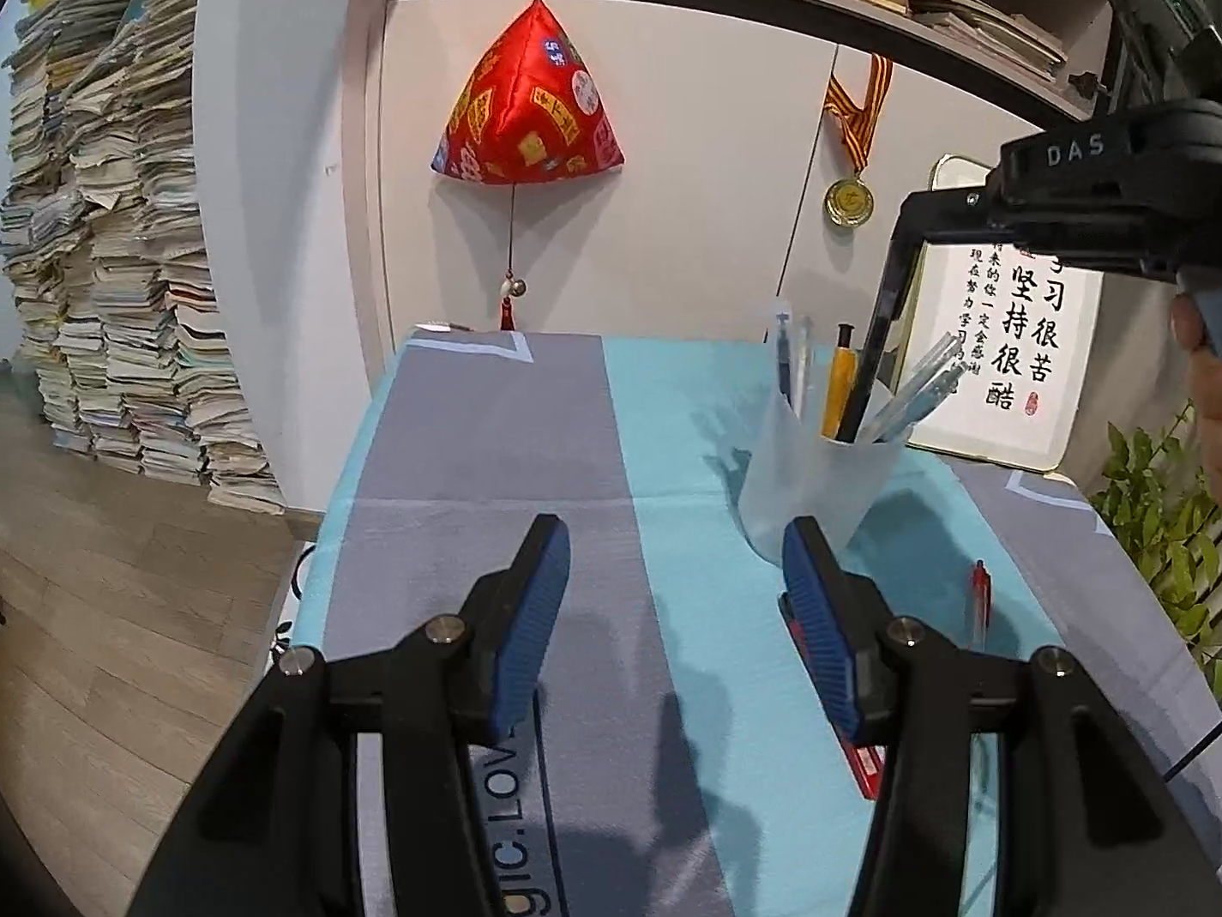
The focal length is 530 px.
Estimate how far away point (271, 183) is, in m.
0.42
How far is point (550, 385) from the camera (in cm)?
38.5
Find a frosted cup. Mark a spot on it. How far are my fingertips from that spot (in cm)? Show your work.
Where the fingertips would meet: at (682, 532), depth ~ 13.1 cm
Frosted cup: at (801, 472), depth ~ 24.9 cm
Ahead = object depth - fingertip depth = 24.9 - 13.1 = 11.8 cm
Right of the fingertips ~ 5.8 cm
Down from the fingertips ~ 0.3 cm
Straight-line distance = sqrt(ahead**2 + right**2 + down**2) = sqrt(11.8**2 + 5.8**2 + 0.3**2) = 13.2 cm
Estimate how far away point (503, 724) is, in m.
0.06
